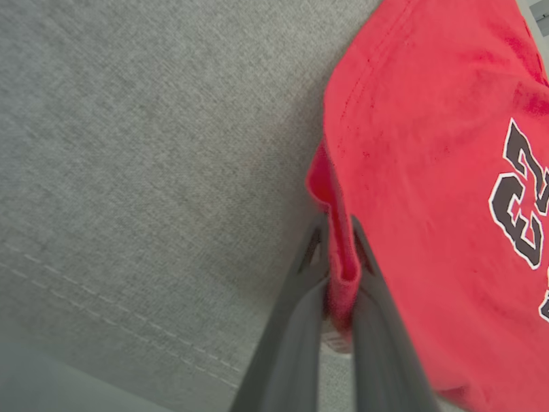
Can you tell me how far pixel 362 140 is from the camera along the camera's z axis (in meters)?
0.160

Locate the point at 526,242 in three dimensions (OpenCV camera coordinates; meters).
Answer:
(0.192, 0.028, 0.225)

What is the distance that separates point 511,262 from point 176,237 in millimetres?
224

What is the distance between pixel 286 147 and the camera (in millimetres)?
143

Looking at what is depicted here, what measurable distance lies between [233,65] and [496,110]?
0.195 meters

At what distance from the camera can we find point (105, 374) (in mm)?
123

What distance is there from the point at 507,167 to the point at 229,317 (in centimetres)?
21.8

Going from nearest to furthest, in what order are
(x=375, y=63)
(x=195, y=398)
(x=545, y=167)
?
(x=195, y=398), (x=375, y=63), (x=545, y=167)

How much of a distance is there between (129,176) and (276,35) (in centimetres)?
8.3

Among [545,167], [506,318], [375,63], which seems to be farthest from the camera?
[545,167]

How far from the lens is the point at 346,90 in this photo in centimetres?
15.5

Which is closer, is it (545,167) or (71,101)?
(71,101)

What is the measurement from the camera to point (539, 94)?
9.65 inches

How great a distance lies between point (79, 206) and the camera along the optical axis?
118 millimetres

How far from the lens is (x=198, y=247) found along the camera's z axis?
13.1 centimetres

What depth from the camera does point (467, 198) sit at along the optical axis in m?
0.197

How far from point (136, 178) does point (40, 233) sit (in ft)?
0.110

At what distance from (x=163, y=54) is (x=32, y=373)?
115 mm

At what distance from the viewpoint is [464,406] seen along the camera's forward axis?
0.189m

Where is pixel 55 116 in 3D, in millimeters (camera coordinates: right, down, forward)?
(-68, -28, 114)

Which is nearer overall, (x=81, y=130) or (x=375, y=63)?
(x=81, y=130)

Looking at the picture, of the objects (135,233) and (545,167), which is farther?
(545,167)

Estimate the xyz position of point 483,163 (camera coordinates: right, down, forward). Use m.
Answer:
(0.143, -0.029, 0.208)
